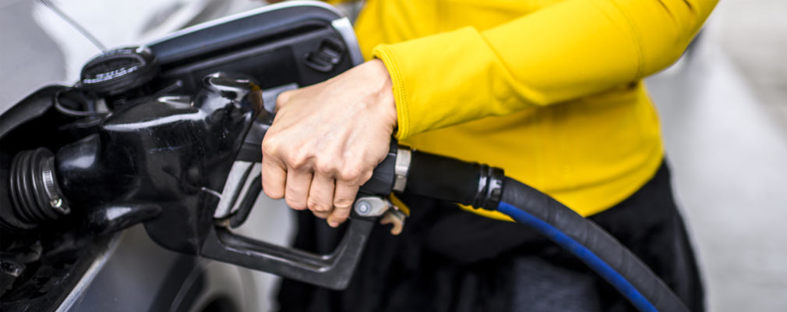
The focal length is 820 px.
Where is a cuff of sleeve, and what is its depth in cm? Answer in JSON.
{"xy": [397, 90], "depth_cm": 71.7}
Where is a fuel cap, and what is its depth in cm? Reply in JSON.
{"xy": [119, 71], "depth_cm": 77.3}
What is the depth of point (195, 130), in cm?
70.6
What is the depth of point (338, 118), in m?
0.705
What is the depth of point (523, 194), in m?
0.762
